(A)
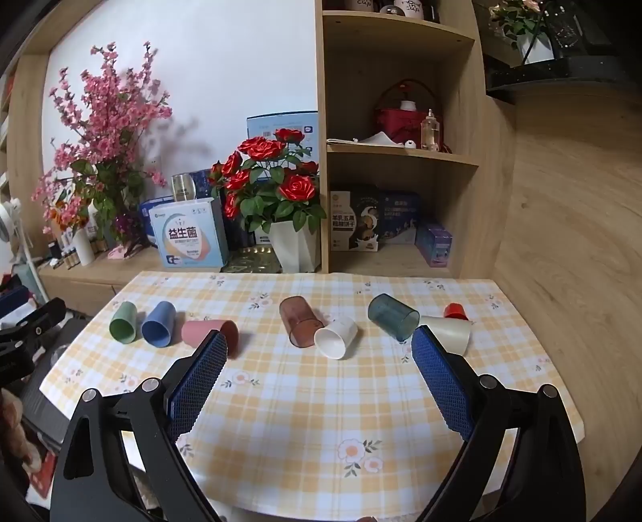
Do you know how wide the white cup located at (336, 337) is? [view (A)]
0.059 m.

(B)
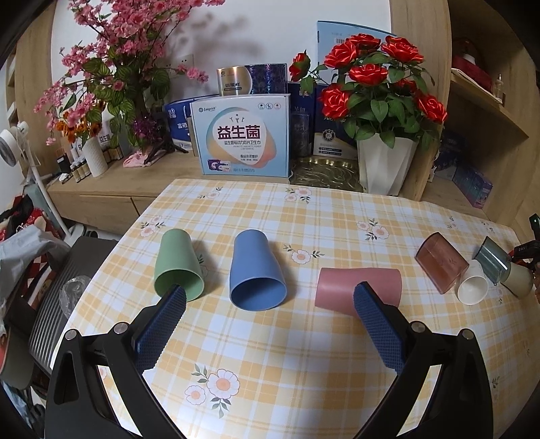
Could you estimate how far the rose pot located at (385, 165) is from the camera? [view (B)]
0.427 m.

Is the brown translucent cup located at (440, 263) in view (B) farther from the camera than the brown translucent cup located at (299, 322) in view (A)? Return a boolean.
False

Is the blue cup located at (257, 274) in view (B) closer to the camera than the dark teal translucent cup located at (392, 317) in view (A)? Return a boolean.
True

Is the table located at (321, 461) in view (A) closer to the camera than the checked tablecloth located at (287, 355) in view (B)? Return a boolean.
False

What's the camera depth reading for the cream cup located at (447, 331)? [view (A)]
0.408 m.

